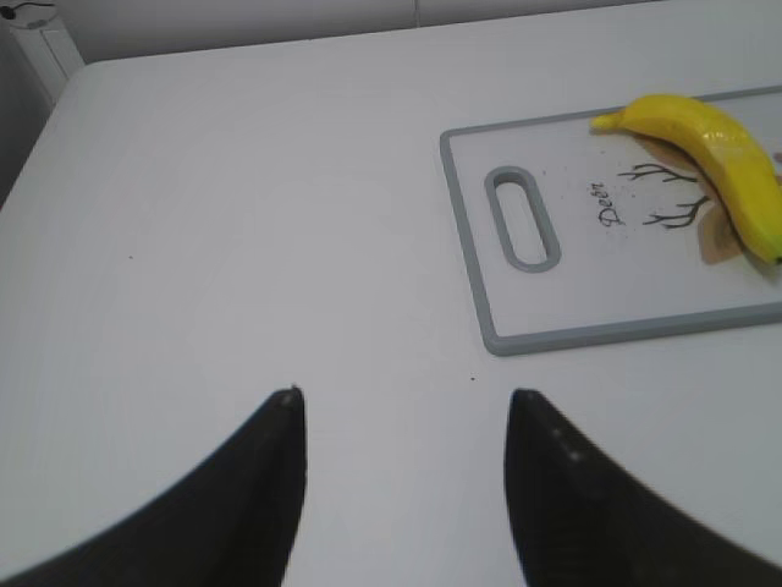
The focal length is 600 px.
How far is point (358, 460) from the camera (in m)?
0.35
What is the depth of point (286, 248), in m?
0.47
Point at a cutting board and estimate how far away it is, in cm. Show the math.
Location: (599, 239)
Endpoints: (462, 246), (723, 210)
Span in the image = sqrt((723 - 462)^2 + (246 - 210)^2) = 263 px
Physical span: about 19.0 cm
Depth = focal length * physical span / span in the image = 600 * 19.0 / 263 = 43.3 cm
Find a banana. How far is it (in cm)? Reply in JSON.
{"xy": [715, 140], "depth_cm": 44.5}
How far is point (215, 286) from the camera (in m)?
0.45
